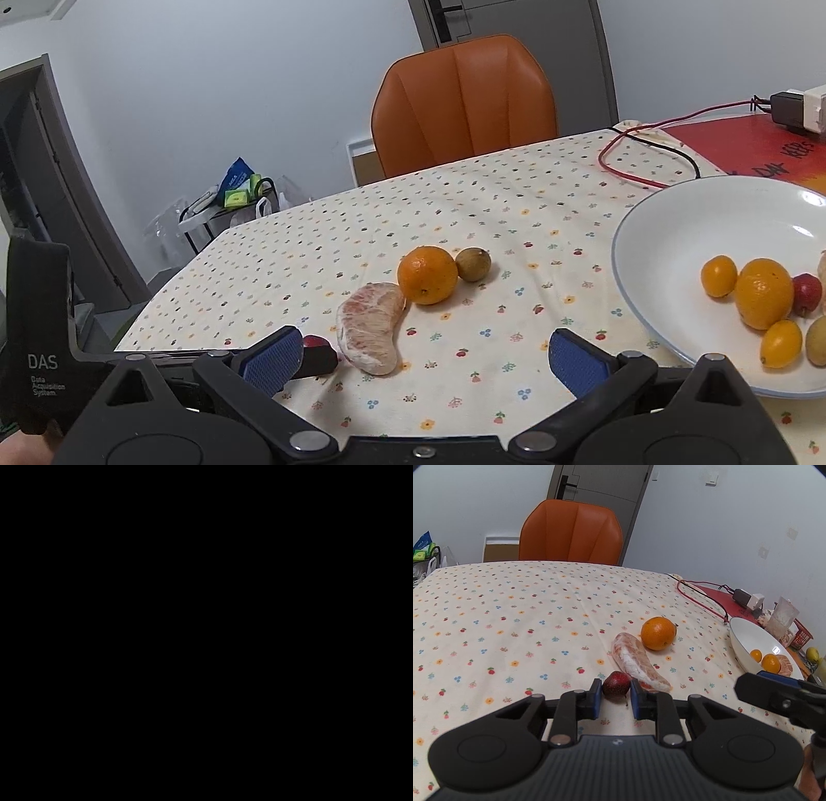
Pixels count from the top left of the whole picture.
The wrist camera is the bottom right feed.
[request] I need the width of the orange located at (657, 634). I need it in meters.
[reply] 0.043 m
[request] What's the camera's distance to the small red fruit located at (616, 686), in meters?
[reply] 0.147 m
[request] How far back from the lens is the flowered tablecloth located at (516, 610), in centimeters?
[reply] 23.4 cm
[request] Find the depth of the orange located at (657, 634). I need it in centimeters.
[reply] 22.4 cm
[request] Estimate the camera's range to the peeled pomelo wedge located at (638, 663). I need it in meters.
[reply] 0.187 m
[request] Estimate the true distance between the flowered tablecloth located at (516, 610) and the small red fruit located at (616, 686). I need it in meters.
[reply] 0.178 m
